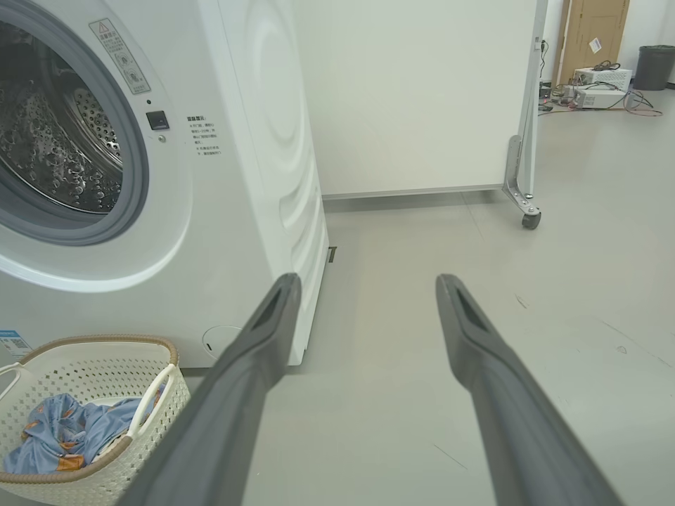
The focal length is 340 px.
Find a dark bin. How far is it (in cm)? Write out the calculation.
Pixel: (656, 67)
Endpoints: (637, 63), (671, 71)
Apparent size = √((671 - 637)² + (71 - 63)²) = 35 px
Physical size ≈ 22.8 cm
Depth = focal length × physical size / apparent size = 340 × 22.8 / 35 = 221.5 cm
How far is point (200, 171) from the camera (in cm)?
43.5
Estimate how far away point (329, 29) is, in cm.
87.3
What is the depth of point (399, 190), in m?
1.123
